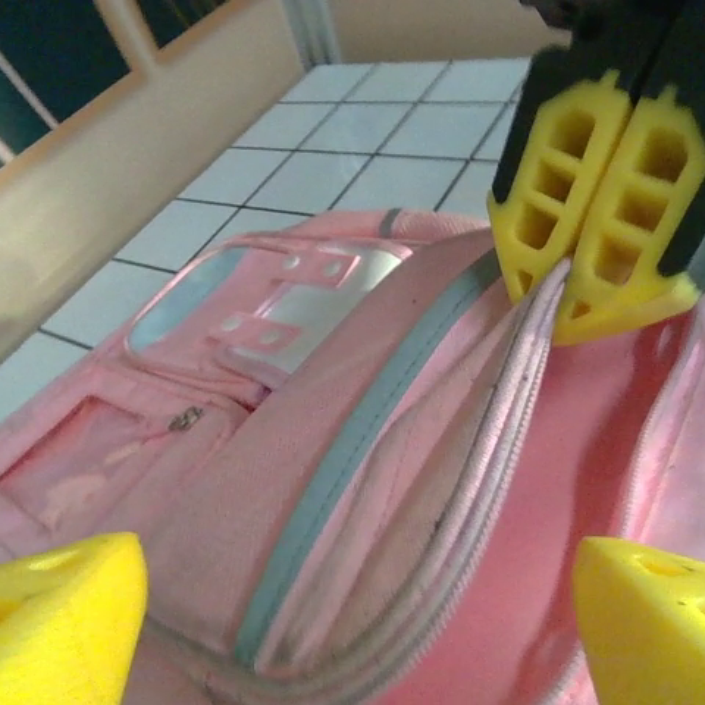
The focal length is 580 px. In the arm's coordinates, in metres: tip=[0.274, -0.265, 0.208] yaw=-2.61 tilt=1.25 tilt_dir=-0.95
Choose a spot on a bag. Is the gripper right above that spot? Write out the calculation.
Bag: at (373, 500)
Where the gripper would land: (390, 622)
Gap right in the picture ≈ -0.005 m
Gap up in the picture ≈ 0.033 m
Picture right, in the arm's axes = (cos(yaw), sin(yaw)) = (cos(-2.61), sin(-2.61)) = (-0.862, -0.507)
Picture up, in the arm's axes = (-sin(yaw), cos(yaw)) = (0.507, -0.862)
Move = gap right × picture right + gap up × picture up = -0.005 × (-0.862, -0.507) + 0.033 × (0.507, -0.862) = (0.021, -0.026) m
Target = tip + move = (0.274, -0.265) + (0.021, -0.026) = (0.295, -0.291) m
Distance to move = √(0.021² + (-0.026)²) = 0.033 m
Lined up (within 0.02 m)? 0.033 ≥ 0.02, so no
